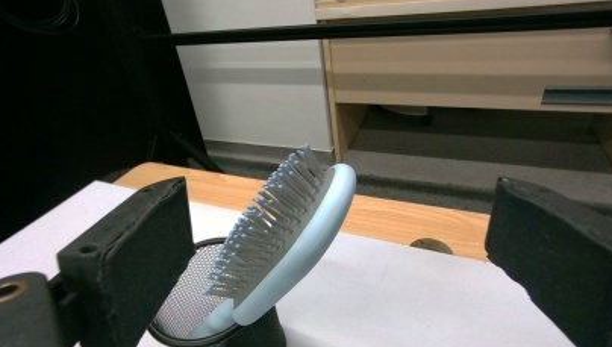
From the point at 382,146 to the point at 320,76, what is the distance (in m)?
0.548

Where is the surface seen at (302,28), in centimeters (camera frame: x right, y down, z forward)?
(-1.1, -44.5, 99.9)

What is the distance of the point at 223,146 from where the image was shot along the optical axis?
6.047 feet

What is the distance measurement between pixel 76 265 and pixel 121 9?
4.821 ft

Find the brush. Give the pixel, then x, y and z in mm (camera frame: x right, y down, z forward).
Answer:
(291,231), at (-6, 25, 146)

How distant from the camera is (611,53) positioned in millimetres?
990

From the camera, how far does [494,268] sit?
321 millimetres

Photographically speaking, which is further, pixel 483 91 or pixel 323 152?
pixel 323 152

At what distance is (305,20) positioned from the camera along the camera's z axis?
1259mm

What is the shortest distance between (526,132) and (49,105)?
2.108 m

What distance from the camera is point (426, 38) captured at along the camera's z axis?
3.821 feet

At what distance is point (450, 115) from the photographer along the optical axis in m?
1.901

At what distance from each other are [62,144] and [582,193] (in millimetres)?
2010

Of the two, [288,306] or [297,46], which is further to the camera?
[297,46]

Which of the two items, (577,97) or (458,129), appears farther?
(458,129)

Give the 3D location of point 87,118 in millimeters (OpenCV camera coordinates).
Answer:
(-873, -218, 1309)

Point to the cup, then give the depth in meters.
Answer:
(188, 302), 0.247 meters

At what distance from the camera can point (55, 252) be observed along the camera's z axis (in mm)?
431

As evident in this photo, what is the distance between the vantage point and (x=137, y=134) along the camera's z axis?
4.960 feet
